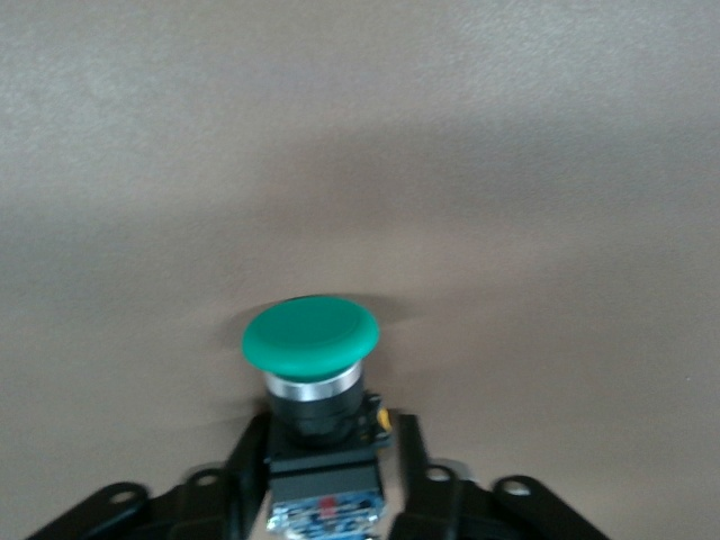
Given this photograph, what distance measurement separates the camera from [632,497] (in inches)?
7.20

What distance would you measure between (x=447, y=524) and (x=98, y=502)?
0.271 feet

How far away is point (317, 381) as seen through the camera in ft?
0.381

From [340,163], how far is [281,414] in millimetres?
75

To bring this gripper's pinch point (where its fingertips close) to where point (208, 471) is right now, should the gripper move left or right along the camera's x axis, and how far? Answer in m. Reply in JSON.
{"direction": "left", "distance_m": 0.032}

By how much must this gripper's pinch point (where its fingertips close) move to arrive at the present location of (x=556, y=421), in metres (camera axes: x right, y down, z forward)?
(0.084, -0.006, 0.002)

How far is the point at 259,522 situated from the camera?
16.4 centimetres

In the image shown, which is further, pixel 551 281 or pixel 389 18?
pixel 551 281

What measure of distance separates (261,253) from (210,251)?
0.015m

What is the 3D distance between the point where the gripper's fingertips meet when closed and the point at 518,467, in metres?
0.073

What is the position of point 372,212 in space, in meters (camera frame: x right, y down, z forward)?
(0.003, -0.019, 0.135)

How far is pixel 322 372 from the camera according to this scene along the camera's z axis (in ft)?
0.375

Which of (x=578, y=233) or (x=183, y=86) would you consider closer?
(x=183, y=86)

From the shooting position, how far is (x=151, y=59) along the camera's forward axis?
0.116 m

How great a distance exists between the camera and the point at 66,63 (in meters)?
0.114

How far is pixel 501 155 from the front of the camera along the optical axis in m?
0.134

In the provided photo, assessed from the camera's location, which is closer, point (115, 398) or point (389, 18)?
point (389, 18)

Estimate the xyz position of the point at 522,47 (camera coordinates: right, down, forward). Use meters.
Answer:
(0.046, -0.066, 0.125)

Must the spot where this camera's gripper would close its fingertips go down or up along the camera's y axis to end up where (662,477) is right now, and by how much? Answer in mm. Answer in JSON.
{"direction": "down", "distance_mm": 23}

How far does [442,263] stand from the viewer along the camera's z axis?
0.467ft

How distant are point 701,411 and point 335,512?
0.151 meters

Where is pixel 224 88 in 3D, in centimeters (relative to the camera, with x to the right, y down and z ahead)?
(-3.8, -5.2, 12.0)

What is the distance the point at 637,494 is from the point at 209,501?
0.576 feet

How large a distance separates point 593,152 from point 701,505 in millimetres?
166

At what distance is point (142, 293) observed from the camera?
0.439ft
